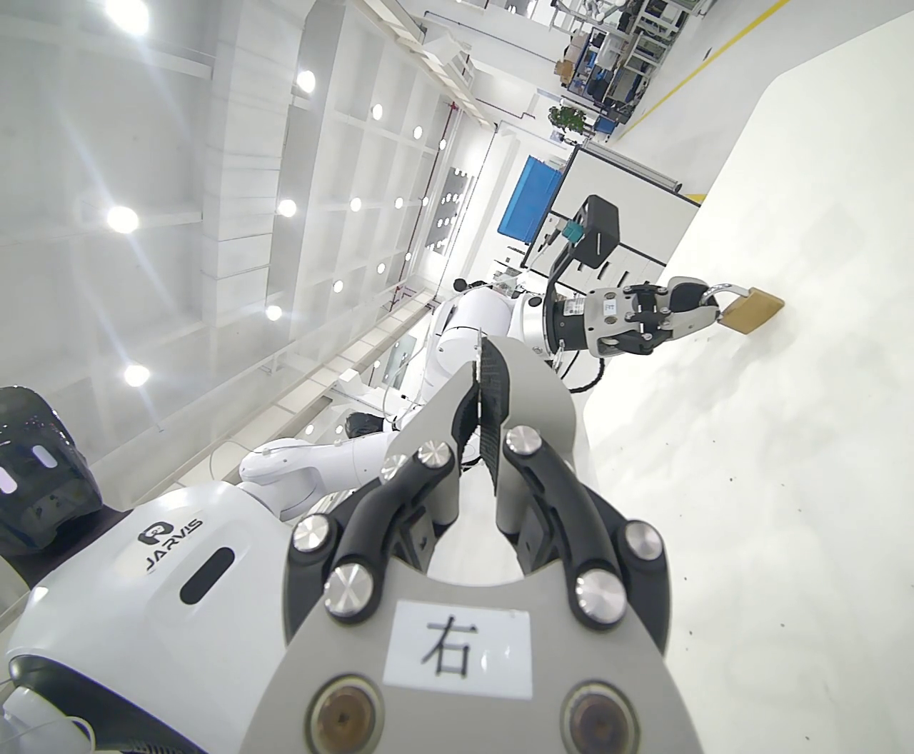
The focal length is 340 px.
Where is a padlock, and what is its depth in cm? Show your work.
Position in the image: (753, 307)
Opposite edges: (731, 327), (748, 290)
Size in pixels = sqrt((748 - 731)**2 + (327 - 290)**2) = 41 px
Real size ~ 3.6 cm
Depth = focal length * real size / size in pixels = 340 * 3.6 / 41 = 29.9 cm
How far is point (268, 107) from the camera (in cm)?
298.2
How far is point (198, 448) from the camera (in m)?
3.962
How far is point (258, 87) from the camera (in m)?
2.803
